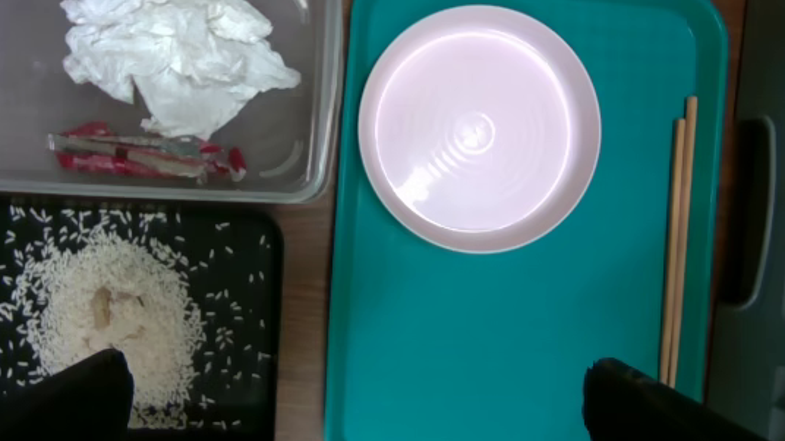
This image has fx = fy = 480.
### Assess: is the white plate @ 481,107 narrow enough for a finger spread of 300 mm? Format: JSON
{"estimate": true}

### Ignoring horizontal offset, is the white plate @ 481,107 down or up from the large teal tray @ 470,334 in the frame? Format: JSON
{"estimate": "up"}

